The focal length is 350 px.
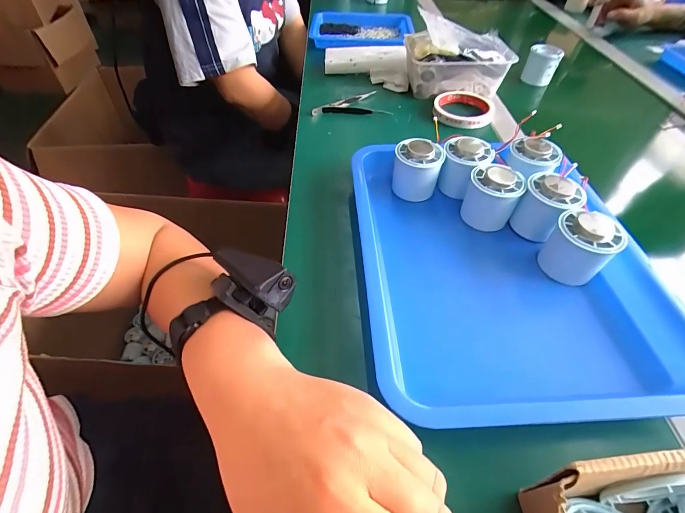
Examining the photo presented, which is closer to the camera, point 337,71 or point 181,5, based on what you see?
point 181,5

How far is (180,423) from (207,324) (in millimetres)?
274

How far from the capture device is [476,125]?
1.716 ft

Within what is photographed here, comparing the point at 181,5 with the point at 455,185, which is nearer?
the point at 455,185

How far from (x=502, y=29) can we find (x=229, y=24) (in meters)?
0.945

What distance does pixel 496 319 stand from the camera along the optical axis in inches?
16.34

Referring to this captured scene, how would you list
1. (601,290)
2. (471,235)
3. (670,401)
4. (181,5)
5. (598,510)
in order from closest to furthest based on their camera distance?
(598,510), (670,401), (601,290), (471,235), (181,5)

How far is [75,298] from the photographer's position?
257mm

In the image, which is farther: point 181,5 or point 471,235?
point 181,5

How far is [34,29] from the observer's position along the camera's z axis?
169.4 centimetres

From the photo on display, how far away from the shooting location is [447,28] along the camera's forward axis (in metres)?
0.562

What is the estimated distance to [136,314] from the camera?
104.4cm

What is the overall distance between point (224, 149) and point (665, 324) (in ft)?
2.827

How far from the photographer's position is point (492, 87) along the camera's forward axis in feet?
1.905

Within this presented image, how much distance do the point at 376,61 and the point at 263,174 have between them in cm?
42.9

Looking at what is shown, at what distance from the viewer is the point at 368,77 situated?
2.056 feet

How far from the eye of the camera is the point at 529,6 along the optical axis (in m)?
1.044

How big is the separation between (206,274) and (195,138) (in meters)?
0.668

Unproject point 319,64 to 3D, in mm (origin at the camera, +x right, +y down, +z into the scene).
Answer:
(-43, -355, 644)

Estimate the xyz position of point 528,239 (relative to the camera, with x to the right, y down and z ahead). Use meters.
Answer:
(0.195, -0.018, 0.367)

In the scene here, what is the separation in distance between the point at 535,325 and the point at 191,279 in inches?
13.99

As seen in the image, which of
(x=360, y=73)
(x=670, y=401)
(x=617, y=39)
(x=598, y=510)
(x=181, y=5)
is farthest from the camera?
(x=617, y=39)

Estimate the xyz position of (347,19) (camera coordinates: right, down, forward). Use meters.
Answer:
(0.011, -0.538, 0.790)
